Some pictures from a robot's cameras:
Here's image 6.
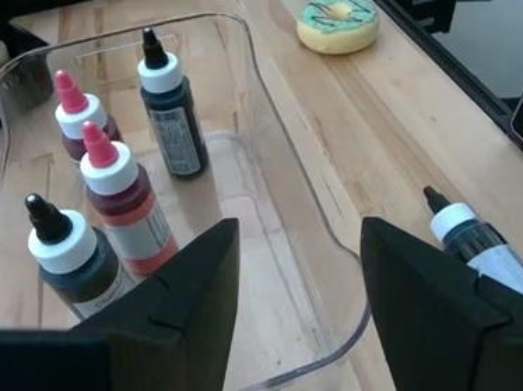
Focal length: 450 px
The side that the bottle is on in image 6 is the left.
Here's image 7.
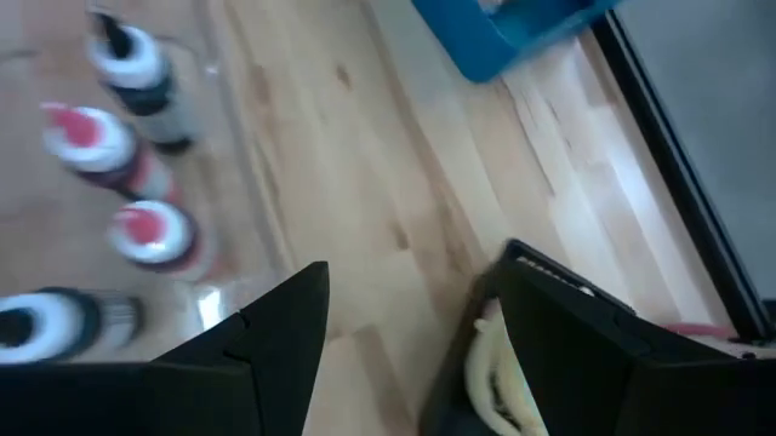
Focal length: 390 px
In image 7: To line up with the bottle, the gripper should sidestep left.
